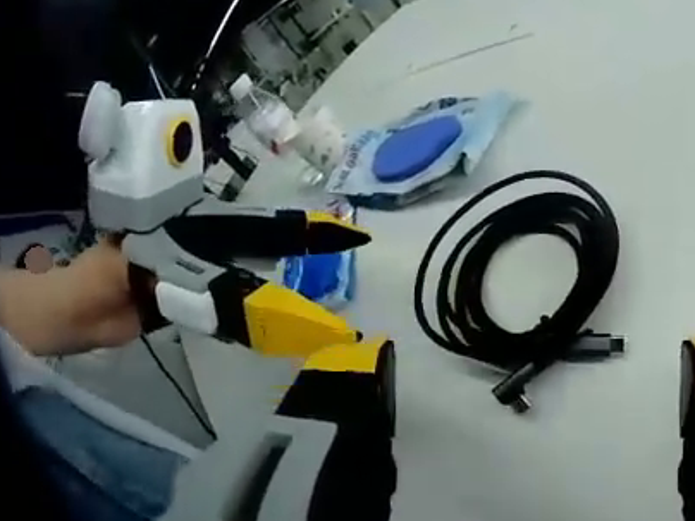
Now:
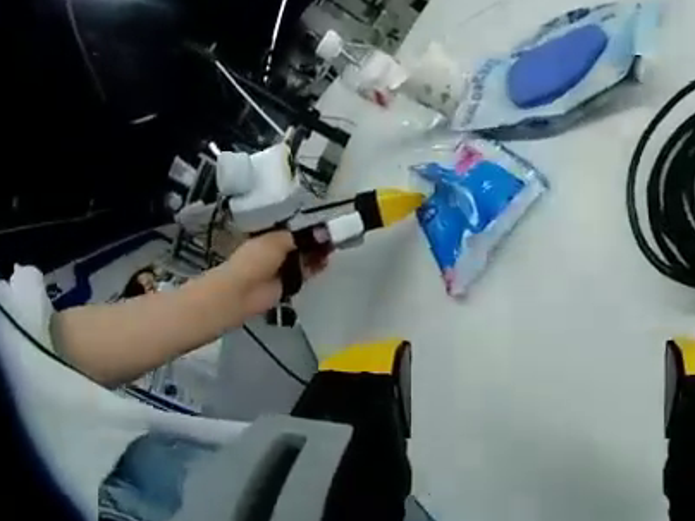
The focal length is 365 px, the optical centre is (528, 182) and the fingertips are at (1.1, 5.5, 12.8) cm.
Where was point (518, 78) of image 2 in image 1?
[383, 154]
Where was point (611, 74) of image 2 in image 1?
[445, 166]
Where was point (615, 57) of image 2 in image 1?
[456, 150]
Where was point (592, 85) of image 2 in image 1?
[432, 172]
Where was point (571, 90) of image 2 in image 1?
[420, 173]
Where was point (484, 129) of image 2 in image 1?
[348, 195]
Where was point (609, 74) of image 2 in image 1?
[444, 166]
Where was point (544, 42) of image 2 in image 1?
[413, 124]
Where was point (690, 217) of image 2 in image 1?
[473, 297]
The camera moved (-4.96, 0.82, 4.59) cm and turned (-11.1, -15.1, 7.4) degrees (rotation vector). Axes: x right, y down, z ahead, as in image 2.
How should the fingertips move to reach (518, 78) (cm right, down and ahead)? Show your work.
In image 1: (383, 154)
Lens distortion: too large to triangulate
Depth by eye ≈ 31.8 cm
Right of the camera ≈ -0.9 cm
Down from the camera ≈ -9.4 cm
From the fingertips = (right, down, depth) - fingertips = (-0.9, -9.4, 31.8) - (1.1, 5.5, 12.8) = (-2.0, -14.9, 19.0) cm
Is that point where the fingertips would close? no
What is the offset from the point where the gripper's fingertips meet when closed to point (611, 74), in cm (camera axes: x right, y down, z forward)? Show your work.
In image 1: (445, 166)
Lens distortion: too large to triangulate
Depth by eye ≈ 22.9 cm
Right of the camera ≈ 5.5 cm
Down from the camera ≈ -7.1 cm
From the fingertips = (right, down, depth) - fingertips = (5.5, -7.1, 22.9) - (1.1, 5.5, 12.8) = (4.4, -12.6, 10.1) cm
Is that point where the fingertips would close? no
